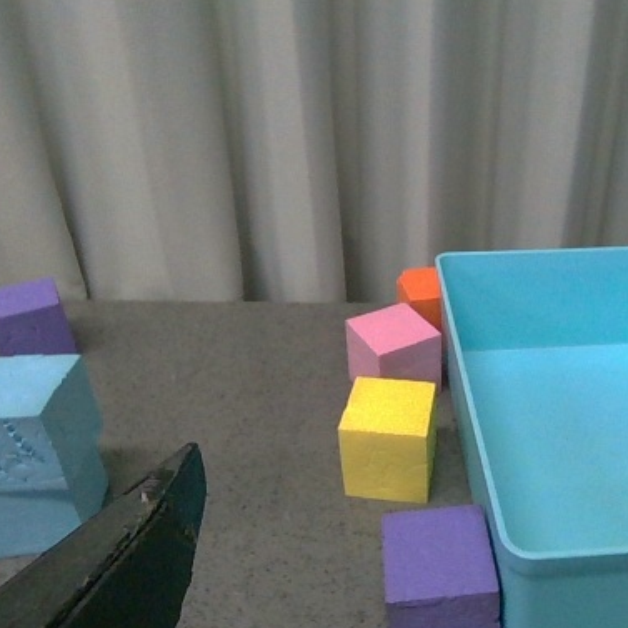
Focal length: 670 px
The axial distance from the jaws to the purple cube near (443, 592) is 0.14 m.
